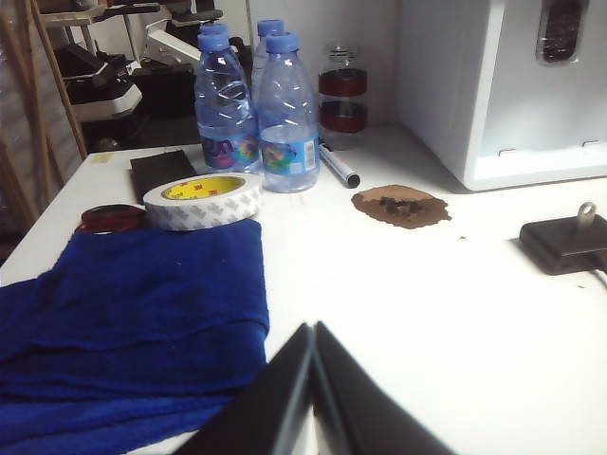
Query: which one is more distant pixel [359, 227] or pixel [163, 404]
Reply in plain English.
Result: Pixel [359, 227] is deeper.
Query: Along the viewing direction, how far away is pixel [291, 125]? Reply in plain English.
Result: About 17.7 inches.
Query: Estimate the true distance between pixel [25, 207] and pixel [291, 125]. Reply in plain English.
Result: roughly 60.6 inches
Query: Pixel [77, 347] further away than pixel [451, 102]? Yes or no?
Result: no
